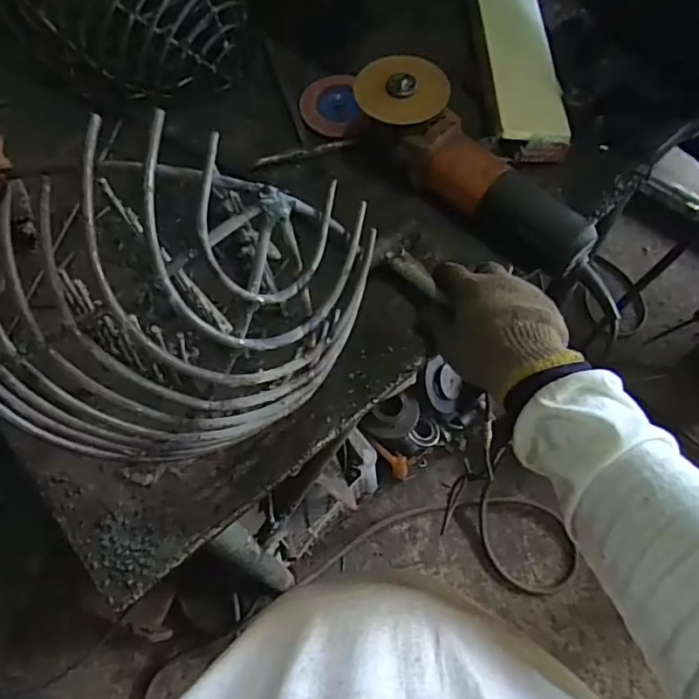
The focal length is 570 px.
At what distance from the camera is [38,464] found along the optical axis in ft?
1.579

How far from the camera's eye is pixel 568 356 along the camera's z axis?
0.414 meters

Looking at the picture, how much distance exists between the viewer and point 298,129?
65.7 cm

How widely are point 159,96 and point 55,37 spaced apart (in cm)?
12.1

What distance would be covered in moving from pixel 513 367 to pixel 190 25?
0.507m

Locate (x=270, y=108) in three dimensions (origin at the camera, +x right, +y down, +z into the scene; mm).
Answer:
(-93, -287, 676)

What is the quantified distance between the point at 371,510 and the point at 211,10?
1.058 m

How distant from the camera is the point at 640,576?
1.096ft

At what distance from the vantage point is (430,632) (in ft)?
1.056

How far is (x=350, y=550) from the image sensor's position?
1.302 meters

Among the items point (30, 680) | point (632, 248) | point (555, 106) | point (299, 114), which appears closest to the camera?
point (555, 106)

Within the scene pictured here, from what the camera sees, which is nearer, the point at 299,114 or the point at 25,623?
the point at 299,114

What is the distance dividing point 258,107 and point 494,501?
99.9 cm

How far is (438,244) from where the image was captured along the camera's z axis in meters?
0.581

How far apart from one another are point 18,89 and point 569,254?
0.643 m

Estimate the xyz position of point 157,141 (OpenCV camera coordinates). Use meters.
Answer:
(-0.078, -0.084, 0.230)

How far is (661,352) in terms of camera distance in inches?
58.20

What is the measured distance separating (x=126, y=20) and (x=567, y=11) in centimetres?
54.0

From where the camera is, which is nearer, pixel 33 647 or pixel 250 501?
pixel 250 501

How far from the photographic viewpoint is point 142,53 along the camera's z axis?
24.35 inches

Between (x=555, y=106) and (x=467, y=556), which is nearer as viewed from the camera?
(x=555, y=106)

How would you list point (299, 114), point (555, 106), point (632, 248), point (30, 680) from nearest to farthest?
point (555, 106) < point (299, 114) < point (30, 680) < point (632, 248)

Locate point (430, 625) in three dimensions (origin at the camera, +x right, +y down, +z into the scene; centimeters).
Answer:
(4.7, 16.1, 32.8)
